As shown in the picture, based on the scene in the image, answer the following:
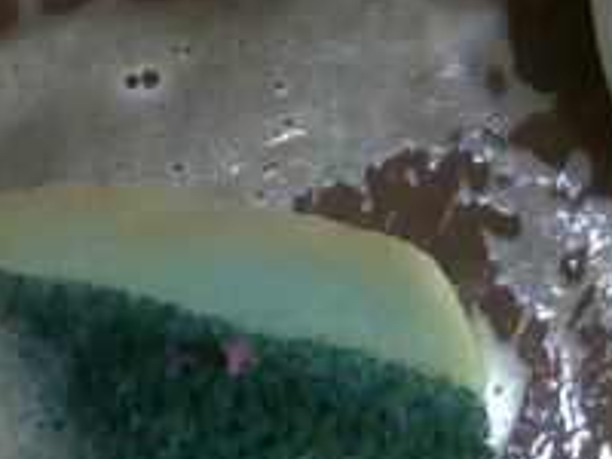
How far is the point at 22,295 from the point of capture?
0.281 feet

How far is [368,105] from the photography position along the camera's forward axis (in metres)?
0.224

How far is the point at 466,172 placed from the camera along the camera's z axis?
0.786 feet

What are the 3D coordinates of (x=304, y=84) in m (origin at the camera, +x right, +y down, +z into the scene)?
(-0.002, -0.030, 0.216)

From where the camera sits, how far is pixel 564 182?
253 mm

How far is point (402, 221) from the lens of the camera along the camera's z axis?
0.234 metres

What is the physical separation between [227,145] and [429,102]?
0.158 ft

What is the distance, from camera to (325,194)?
0.224m

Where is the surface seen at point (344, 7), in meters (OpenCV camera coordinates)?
(0.006, -0.045, 0.217)

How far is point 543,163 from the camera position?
0.249m

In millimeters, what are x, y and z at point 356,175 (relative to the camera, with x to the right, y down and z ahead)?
(10, -11, 226)

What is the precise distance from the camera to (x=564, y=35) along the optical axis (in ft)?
0.799

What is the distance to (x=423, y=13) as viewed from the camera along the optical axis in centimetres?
22.5
